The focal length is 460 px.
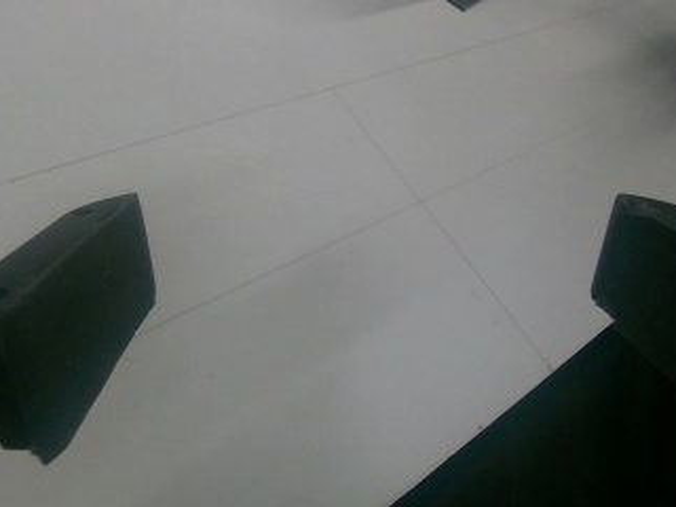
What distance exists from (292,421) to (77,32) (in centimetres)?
24.3

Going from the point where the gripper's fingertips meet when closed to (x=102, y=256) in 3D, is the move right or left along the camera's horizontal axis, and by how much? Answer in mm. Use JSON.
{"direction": "left", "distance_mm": 44}

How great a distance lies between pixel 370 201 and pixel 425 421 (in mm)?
113

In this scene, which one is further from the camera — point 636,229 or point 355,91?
point 355,91

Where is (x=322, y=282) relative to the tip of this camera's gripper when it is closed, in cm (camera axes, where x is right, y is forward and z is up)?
(-1.4, 10.8, -1.8)

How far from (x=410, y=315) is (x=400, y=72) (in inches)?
6.75

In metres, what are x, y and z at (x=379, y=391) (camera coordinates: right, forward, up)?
(0.018, 0.195, -0.059)

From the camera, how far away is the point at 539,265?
249mm

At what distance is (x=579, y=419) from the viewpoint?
8.26 inches

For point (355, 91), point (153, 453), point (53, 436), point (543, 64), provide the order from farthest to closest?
point (543, 64)
point (355, 91)
point (153, 453)
point (53, 436)

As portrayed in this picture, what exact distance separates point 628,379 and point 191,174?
241mm

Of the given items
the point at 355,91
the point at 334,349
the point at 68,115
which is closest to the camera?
the point at 334,349

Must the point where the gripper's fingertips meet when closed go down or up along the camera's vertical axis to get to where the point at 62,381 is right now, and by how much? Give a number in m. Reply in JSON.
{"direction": "down", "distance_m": 0.023}

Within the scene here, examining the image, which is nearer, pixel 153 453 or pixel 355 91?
pixel 153 453

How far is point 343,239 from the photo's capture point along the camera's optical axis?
0.751 feet

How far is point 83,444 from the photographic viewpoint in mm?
163

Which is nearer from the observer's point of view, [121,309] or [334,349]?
[121,309]

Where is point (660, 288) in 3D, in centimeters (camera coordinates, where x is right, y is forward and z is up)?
(5.5, 7.6, -0.6)

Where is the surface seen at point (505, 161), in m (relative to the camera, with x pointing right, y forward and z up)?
(0.104, 0.282, 0.057)

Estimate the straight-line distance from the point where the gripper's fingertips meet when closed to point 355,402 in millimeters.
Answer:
107

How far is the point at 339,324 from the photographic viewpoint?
207 millimetres

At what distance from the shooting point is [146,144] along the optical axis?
0.23 meters

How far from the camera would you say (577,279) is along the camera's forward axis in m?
0.25

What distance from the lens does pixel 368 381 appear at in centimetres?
19.6

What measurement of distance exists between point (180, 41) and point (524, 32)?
0.854 feet

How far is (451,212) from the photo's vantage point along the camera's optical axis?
0.25 metres

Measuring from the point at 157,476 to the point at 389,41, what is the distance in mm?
291
